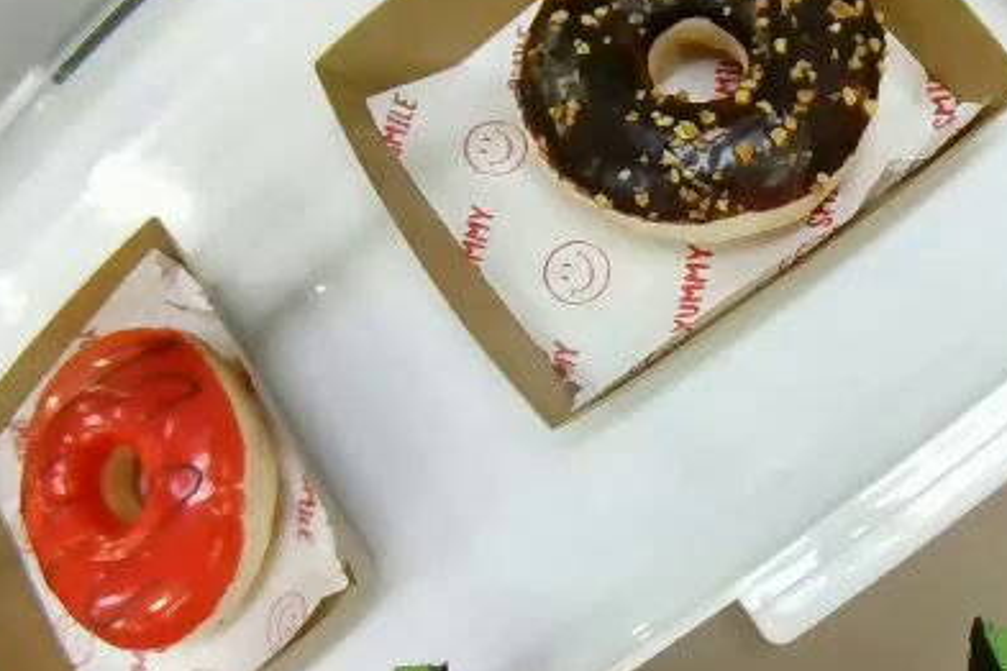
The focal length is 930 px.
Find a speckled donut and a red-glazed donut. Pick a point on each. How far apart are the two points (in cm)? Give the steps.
Speckled donut: at (726, 167), depth: about 21.4 cm
Red-glazed donut: at (152, 485), depth: about 23.6 cm
Gap in the image plane: about 17.6 cm
Depth gap = 23.6 - 21.4 = 2.2 cm
Distance = sqrt(gap in the image plane^2 + depth gap^2) = sqrt(17.6^2 + 2.2^2) = 17.7 cm
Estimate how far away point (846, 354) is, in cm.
23.9
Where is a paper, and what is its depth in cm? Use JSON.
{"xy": [600, 293], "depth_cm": 25.1}
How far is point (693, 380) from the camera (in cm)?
24.6
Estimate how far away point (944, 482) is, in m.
0.209
